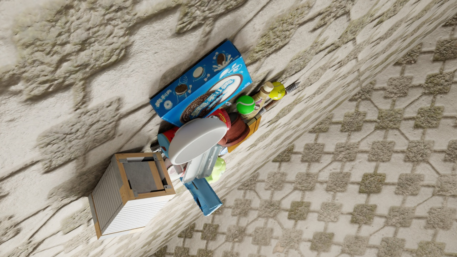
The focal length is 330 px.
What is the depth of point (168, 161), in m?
0.995
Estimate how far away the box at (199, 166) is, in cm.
124.0
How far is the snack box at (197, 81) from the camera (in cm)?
83.4
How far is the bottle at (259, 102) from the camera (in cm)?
116.1
